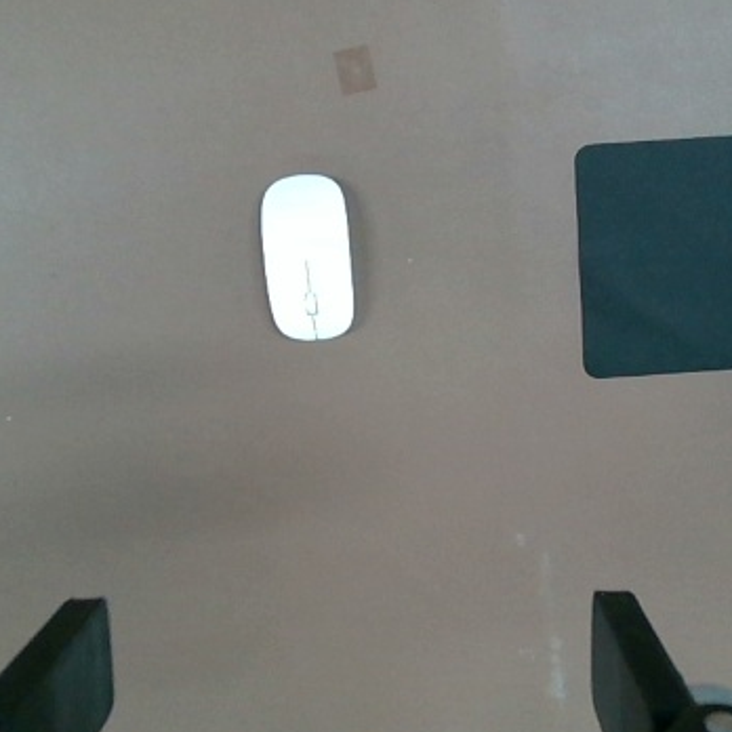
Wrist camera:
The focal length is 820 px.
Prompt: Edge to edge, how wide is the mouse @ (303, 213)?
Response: The mouse @ (303, 213): about 5.8 cm.

